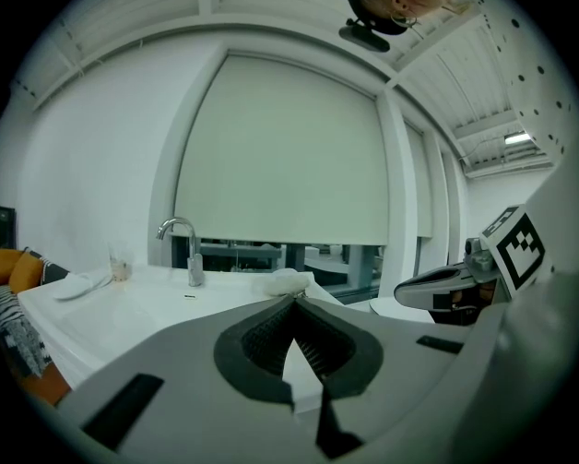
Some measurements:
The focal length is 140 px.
dist the tap located at column 195, row 265 to point column 207, row 114? In centimetres, please.

Straight line: 89.8 cm.

Point column 204, row 250 is it farther from camera than point column 234, row 291? (Y/N)

Y.

Along the viewing direction, how far away is the tap located at column 195, row 265? In centimetres, please.

The tap located at column 195, row 265 sits about 43.0 cm away.

How far does point column 353, row 241 lie from the point of view of this shot? In centimetres, please.

I'd say 92.1 cm.

What's the depth of point column 207, row 114 in this frame? In centimetres, please.

The camera is 64.3 cm from point column 207, row 114.

Find the depth of point column 340, row 197. In centimetres, please.

The camera is 88.5 cm from point column 340, row 197.

